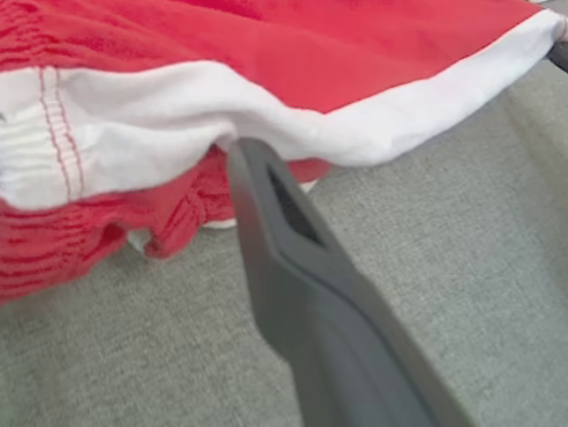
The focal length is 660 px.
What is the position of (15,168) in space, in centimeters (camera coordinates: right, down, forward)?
(-4.2, -0.6, 10.1)

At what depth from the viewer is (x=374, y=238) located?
23.2cm

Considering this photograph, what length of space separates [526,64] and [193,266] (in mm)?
191

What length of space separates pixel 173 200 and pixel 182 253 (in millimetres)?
41

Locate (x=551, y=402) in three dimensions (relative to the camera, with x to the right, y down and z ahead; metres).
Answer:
(0.081, 0.057, 0.249)

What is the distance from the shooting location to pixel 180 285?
0.173 metres

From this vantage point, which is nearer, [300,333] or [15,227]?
[300,333]

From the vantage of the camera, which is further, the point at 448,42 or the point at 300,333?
the point at 448,42

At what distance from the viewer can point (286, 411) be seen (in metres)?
0.179

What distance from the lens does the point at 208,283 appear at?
180 millimetres

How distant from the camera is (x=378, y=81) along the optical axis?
22.3 cm

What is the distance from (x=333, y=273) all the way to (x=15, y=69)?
0.197ft

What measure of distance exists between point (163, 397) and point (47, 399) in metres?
0.028

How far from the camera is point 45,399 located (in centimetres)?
13.9

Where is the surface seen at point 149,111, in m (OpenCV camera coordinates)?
(-0.024, -0.018, 0.121)

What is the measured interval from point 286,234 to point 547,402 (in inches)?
7.30

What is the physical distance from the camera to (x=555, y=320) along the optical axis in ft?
0.898

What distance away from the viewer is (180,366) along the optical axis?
6.45 inches

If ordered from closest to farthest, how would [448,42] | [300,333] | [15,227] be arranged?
[300,333]
[15,227]
[448,42]

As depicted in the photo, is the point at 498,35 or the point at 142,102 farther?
the point at 498,35

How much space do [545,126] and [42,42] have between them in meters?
0.297

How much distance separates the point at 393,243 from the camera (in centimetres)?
23.7

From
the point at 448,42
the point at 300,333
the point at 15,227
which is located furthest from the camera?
the point at 448,42
